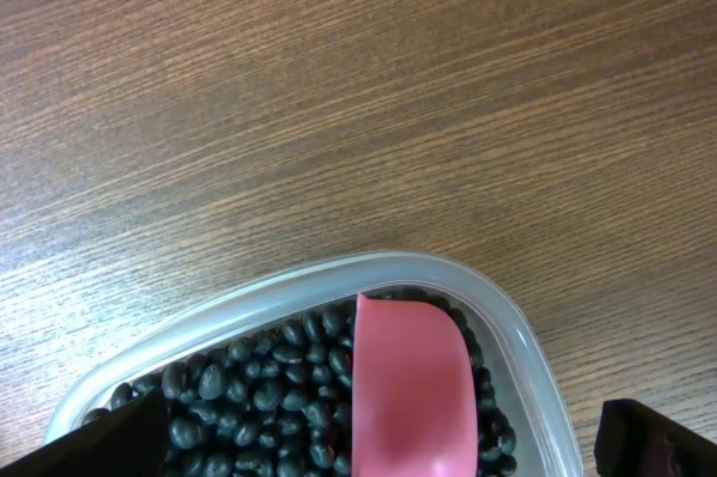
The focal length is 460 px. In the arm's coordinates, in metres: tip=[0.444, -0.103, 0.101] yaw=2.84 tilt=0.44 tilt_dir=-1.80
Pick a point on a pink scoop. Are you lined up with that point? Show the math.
Pink scoop: pixel (414, 449)
Where the gripper would land: (394, 374)
Offset right in the image ≈ 0.006 m
Offset up in the image ≈ -0.020 m
Image right, in the arm's axes = (cos(yaw), sin(yaw)) = (cos(2.84), sin(2.84)) = (-0.955, 0.297)
Image up, in the arm's axes = (-sin(yaw), cos(yaw)) = (-0.297, -0.955)
Move = offset right · image right + offset up · image up = 0.006 · (-0.955, 0.297) + (-0.020) · (-0.297, -0.955) = (0.000, 0.021) m
Goal = tip + move = (0.444, -0.103) + (0.000, 0.021) = (0.444, -0.082) m
Length of the move = √(0.000² + 0.021²) = 0.021 m
Lined up (within 0.02 m)? 0.021 ≥ 0.02, so no
